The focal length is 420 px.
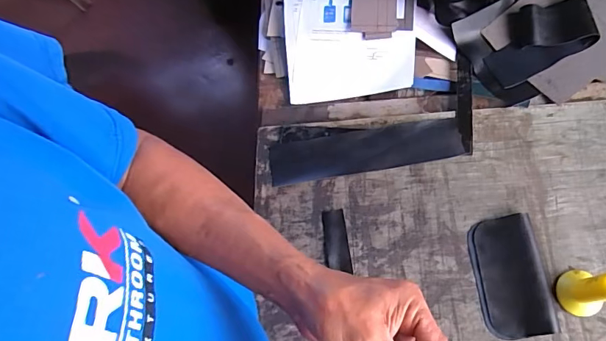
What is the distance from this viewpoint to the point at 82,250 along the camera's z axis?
0.26 metres

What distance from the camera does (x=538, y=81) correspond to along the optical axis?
66.3 cm

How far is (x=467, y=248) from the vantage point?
1.899 ft

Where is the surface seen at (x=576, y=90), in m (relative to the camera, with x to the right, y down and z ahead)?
(0.461, -0.136, 0.645)

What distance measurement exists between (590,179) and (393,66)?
371 mm

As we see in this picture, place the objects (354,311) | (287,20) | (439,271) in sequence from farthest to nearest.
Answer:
(287,20), (439,271), (354,311)

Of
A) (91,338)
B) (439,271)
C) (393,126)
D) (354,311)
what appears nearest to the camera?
(91,338)

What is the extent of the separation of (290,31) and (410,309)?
2.021 ft

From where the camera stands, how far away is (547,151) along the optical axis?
61.2 centimetres

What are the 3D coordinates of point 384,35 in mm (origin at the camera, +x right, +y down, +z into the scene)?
(150, -242, 747)

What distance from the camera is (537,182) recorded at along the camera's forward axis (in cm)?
59.5

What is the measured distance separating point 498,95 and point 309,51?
0.34 metres

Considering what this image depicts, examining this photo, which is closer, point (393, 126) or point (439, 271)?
point (439, 271)

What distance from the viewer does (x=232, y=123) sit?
1904 millimetres

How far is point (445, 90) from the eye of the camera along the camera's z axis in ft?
2.32

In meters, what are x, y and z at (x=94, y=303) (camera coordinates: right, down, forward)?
(-0.112, 0.074, 0.257)

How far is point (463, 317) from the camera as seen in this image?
54.8cm

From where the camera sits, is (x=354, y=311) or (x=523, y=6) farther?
(x=523, y=6)

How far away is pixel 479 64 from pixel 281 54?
36.1 centimetres

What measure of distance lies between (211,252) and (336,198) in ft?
1.00

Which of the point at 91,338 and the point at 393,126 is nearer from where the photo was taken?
the point at 91,338

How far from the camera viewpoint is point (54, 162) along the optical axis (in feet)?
0.93

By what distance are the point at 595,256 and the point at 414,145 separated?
0.31 metres
